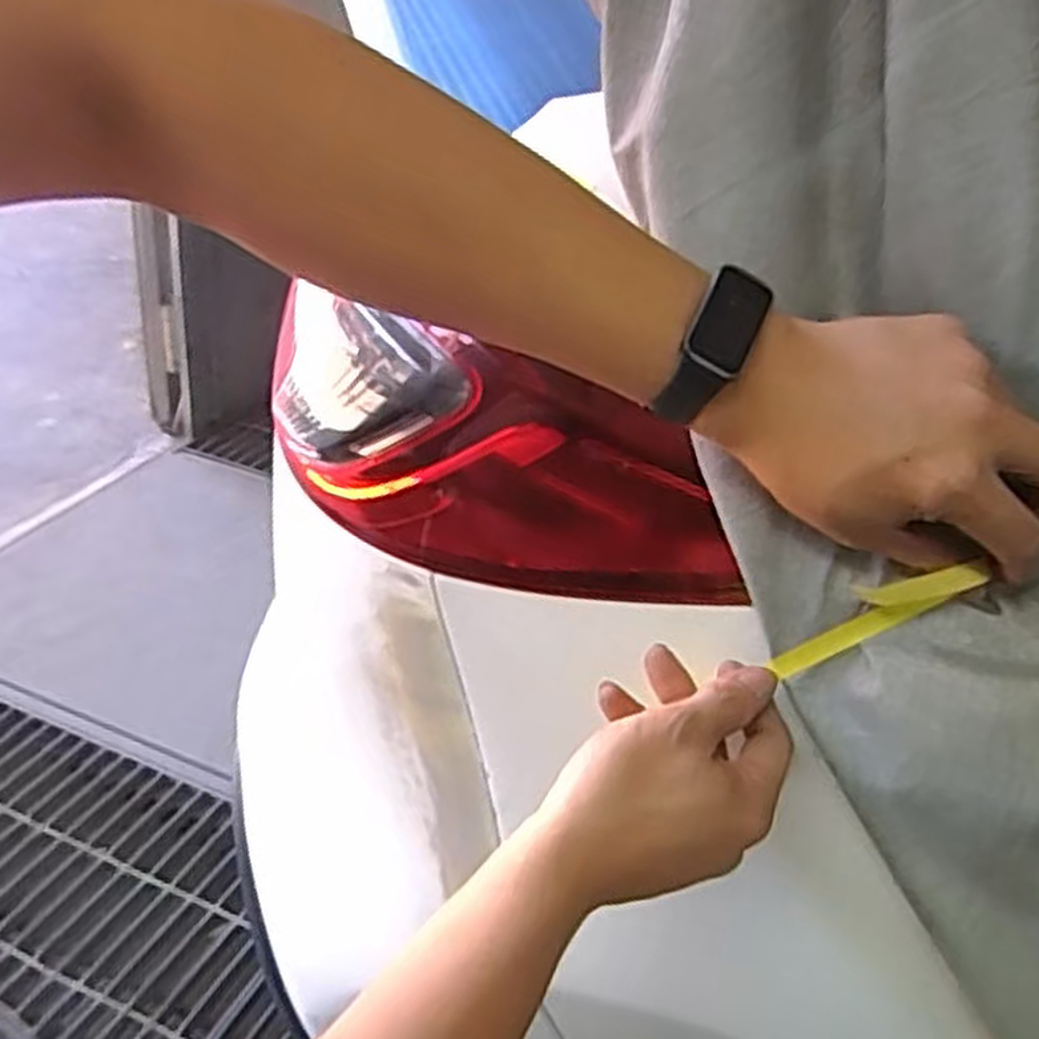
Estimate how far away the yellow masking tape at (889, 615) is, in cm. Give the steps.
Edges: (766, 666), (985, 562)
Physical span: about 10.4 cm
Span in pixels = sqrt((985 - 766)^2 + (666 - 562)^2) = 242 px
Focal length: about 970 px
Distance = focal length * physical span / span in pixels = 970 * 10.4 / 242 = 41.7 cm
